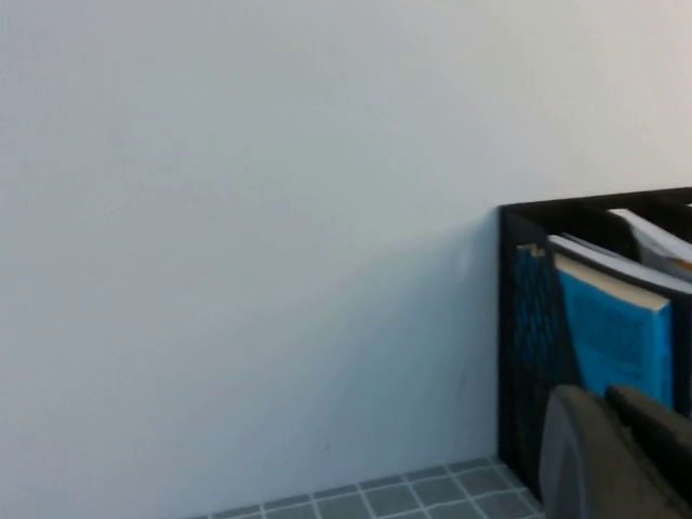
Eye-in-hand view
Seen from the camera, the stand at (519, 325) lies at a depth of 0.628 m.
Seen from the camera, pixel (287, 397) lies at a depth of 0.630 m.
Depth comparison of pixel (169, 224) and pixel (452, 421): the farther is pixel (452, 421).
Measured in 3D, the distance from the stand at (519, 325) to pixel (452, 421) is 0.135 m.
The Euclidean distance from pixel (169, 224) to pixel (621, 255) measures 0.395 m.
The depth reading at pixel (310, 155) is 0.575 m.
